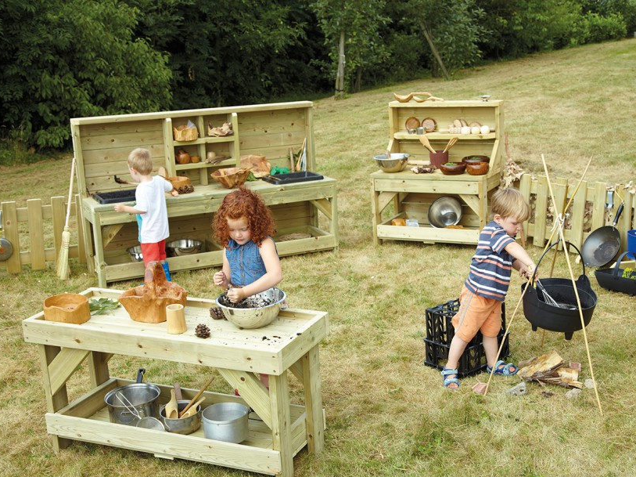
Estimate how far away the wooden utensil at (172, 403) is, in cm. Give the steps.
Opposite edges: (170, 389), (172, 419)
Real size ≈ 19.5 cm
Size in the image = √((172 - 170)² + (419 - 389)²) = 30 px
Focal length ≈ 750 px
Distance from the camera = focal length × real size / size in the image = 750 × 19.5 / 30 = 487.5 cm
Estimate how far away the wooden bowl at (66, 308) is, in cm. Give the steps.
Opposite edges: (42, 309), (89, 309)
Real size ≈ 30.6 cm
Size in the image = 89 - 42 = 47 px
Distance from the camera = focal length × real size / size in the image = 750 × 30.6 / 47 = 488.3 cm
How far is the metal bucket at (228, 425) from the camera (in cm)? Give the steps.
Opposite edges: (201, 423), (248, 423)
Real size ≈ 29.5 cm
Size in the image = 248 - 201 = 47 px
Distance from the camera = focal length × real size / size in the image = 750 × 29.5 / 47 = 470.7 cm
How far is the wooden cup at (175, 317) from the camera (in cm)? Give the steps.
Opposite edges: (173, 303), (178, 334)
Real size ≈ 19.2 cm
Size in the image = √((178 - 173)² + (334 - 303)²) = 31 px
Distance from the camera = focal length × real size / size in the image = 750 × 19.2 / 31 = 464.5 cm
